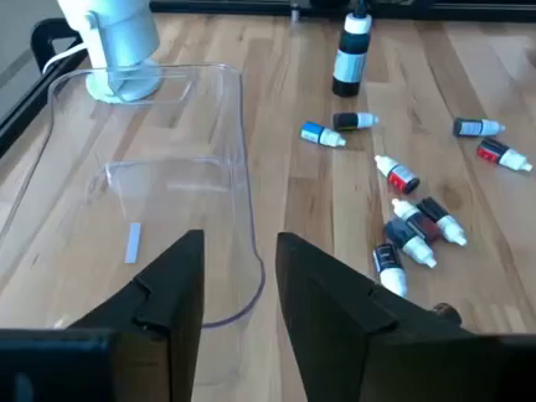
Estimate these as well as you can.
The small bottle at x=494, y=151 sits on which side of the fingers, left or right?
A. right
B. left
A
Determine how far the end effector tips are from the red-capped food coloring bottle at x=397, y=173.
A. 8.0 inches
B. 12.8 inches
C. 5.0 inches
B
Depth to the small bottle at x=494, y=151, please.
A. 7.0 inches
B. 23.8 inches
C. 15.8 inches
D. 10.5 inches
C
